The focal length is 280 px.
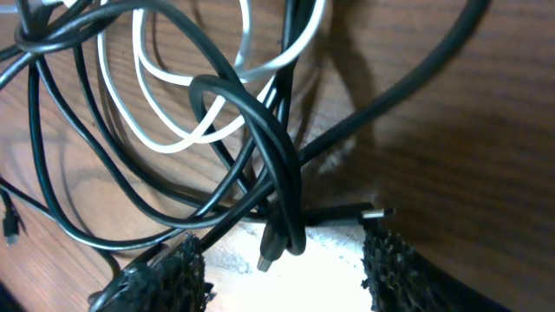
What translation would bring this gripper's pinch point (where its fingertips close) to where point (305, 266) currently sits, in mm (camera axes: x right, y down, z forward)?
(13, 11, 20)

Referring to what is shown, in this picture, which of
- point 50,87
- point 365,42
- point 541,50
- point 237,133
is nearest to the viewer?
point 541,50

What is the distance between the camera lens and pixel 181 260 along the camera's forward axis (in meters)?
0.079

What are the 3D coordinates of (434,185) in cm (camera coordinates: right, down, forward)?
(5.1, 1.0, 8.9)

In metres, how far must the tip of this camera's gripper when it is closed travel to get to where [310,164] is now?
0.037

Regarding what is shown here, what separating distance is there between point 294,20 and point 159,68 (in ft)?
0.265

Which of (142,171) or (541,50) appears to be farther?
(142,171)

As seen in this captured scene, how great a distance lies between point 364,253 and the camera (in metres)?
0.093

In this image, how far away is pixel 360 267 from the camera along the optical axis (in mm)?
80

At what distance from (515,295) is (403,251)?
4.1 cm

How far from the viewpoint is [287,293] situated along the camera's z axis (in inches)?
4.78

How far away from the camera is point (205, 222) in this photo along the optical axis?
122 mm

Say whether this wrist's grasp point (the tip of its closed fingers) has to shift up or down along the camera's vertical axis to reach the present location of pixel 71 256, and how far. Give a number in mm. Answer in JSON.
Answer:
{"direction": "down", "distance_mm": 44}

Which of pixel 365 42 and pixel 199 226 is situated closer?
pixel 365 42

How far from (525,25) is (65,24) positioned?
0.172 metres

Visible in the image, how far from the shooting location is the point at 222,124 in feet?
0.413

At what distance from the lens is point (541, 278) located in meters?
0.079

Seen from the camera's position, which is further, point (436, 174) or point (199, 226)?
point (199, 226)

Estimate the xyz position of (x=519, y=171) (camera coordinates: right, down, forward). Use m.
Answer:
(0.068, 0.005, 0.078)

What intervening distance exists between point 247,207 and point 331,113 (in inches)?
1.84

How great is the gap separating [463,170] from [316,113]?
0.050 m

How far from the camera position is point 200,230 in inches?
5.40

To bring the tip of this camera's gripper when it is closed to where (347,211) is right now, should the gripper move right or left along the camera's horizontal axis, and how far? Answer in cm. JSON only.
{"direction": "right", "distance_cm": 2.6}

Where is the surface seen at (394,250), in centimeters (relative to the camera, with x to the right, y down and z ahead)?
(3.3, 2.6, 7.7)

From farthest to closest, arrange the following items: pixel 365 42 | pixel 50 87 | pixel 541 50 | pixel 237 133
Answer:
pixel 50 87 > pixel 237 133 > pixel 365 42 > pixel 541 50

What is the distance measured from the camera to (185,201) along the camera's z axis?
0.140m

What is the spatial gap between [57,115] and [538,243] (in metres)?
0.261
